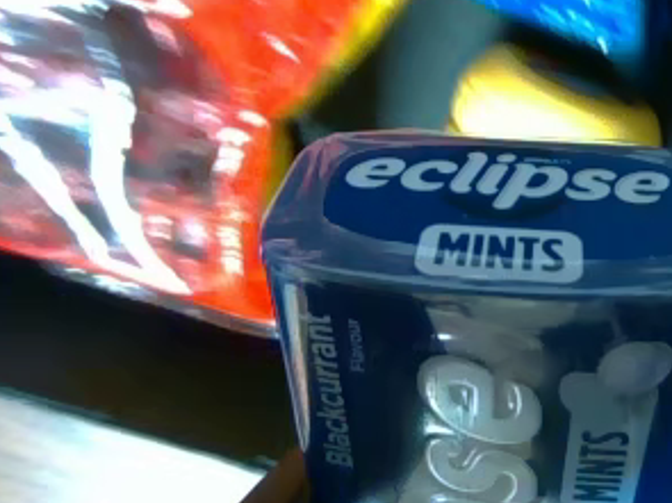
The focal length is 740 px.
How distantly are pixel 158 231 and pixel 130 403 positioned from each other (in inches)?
2.40

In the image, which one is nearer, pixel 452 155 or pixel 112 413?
pixel 452 155

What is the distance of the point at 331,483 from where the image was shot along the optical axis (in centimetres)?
7.7

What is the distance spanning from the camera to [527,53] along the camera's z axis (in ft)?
0.606

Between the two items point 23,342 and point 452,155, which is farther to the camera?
point 23,342

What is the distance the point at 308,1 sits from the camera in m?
0.142

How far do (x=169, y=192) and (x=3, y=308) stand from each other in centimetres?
8.9

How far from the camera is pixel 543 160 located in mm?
69

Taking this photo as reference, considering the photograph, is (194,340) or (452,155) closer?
(452,155)

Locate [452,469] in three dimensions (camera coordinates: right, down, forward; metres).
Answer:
(0.011, 0.021, 0.070)

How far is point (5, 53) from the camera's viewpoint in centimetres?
16.2

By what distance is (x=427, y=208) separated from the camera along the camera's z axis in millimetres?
67

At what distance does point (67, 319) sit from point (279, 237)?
185mm

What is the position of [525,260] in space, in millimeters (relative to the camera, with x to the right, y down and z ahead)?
(16, 1, 60)

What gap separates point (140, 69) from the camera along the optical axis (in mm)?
156

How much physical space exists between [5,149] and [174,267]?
0.044 meters

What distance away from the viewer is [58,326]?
233 millimetres

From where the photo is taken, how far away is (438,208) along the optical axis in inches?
2.61

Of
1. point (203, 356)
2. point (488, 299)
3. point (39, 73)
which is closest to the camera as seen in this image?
point (488, 299)

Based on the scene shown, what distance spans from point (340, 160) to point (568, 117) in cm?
11.3

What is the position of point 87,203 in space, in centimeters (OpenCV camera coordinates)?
(-5.4, -1.1, 17.9)

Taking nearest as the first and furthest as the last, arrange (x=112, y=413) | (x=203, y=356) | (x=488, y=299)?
1. (x=488, y=299)
2. (x=112, y=413)
3. (x=203, y=356)

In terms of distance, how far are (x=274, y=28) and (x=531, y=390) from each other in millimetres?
102
